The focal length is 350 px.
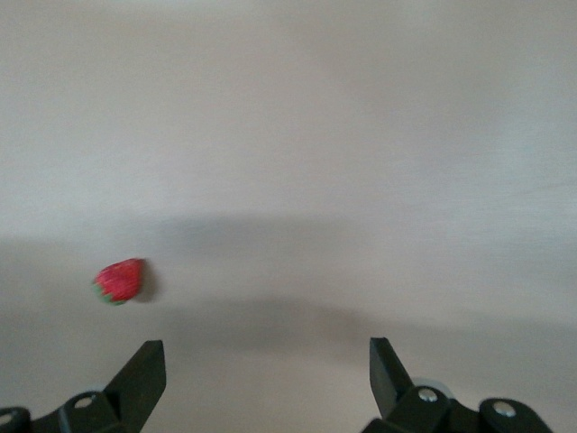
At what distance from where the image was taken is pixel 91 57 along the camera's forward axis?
0.294 metres

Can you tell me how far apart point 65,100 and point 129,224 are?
0.410 feet

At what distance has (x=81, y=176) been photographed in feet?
0.964

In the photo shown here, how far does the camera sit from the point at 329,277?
249 mm

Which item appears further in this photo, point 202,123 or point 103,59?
point 103,59

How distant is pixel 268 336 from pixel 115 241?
147 millimetres

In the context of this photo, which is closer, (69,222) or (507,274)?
(507,274)

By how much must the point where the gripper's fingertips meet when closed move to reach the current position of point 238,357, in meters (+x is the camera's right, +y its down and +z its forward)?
(-0.028, 0.045, 0.098)

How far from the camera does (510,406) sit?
0.309ft

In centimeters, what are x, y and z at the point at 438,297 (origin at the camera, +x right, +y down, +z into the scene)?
(10.0, 5.3, 23.4)

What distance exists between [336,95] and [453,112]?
8.1 centimetres

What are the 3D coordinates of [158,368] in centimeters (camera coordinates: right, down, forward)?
(-5.4, 6.2, 14.3)

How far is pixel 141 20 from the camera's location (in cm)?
28.4

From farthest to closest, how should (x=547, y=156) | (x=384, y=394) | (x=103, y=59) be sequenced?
1. (x=103, y=59)
2. (x=547, y=156)
3. (x=384, y=394)

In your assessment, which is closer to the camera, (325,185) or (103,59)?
(325,185)

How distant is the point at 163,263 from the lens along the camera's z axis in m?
0.276

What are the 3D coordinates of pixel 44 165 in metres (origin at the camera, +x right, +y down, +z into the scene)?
(-0.215, -0.046, 0.302)

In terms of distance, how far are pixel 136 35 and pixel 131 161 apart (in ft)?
0.343

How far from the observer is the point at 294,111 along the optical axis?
256 mm

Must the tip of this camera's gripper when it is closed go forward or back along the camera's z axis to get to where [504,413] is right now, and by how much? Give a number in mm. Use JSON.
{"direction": "back", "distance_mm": 71}

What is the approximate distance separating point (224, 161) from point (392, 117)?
4.97 inches

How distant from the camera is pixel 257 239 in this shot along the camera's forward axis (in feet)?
0.855

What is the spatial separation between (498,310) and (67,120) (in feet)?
1.201

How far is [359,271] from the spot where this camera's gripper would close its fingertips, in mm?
103

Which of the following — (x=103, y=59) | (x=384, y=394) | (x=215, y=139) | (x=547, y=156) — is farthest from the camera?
(x=103, y=59)

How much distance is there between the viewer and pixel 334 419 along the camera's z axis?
247 mm

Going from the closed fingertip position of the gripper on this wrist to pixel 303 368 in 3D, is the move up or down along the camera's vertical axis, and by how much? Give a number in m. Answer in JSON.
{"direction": "down", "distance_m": 0.049}
